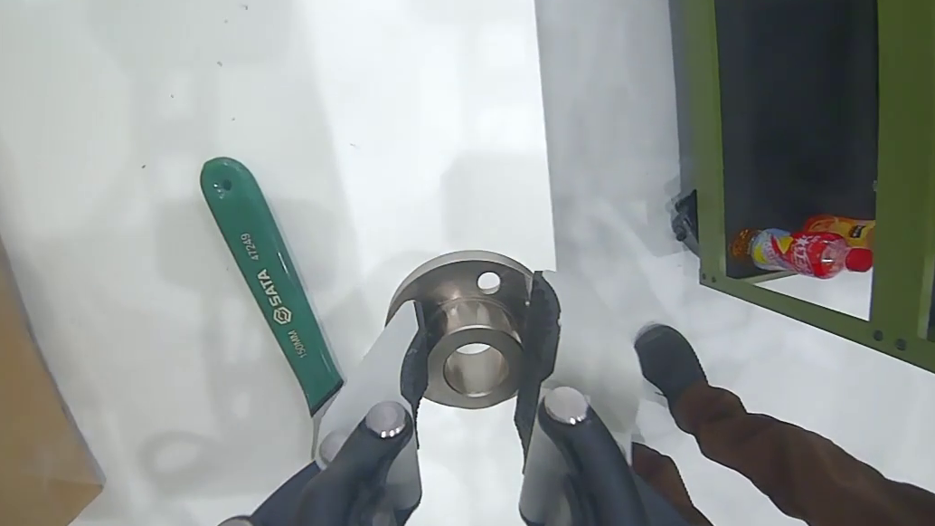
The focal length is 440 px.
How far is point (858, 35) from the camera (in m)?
0.627
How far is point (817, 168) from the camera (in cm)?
67.7
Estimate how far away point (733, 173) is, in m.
0.662
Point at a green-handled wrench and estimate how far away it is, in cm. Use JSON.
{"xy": [272, 288], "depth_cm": 18.3}
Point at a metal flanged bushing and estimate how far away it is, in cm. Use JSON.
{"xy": [469, 362], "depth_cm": 13.6}
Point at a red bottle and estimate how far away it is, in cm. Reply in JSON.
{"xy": [810, 247], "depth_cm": 57.4}
